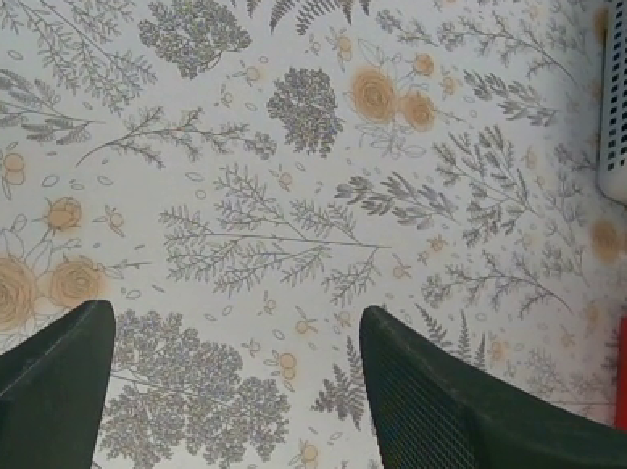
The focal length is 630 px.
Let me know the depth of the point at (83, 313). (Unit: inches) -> 5.1 in
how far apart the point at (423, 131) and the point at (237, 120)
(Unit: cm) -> 15.3 cm
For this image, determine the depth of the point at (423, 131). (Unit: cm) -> 48.6 cm
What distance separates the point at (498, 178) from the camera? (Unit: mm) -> 522 mm
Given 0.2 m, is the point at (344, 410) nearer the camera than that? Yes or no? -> No
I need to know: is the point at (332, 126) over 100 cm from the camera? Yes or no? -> No
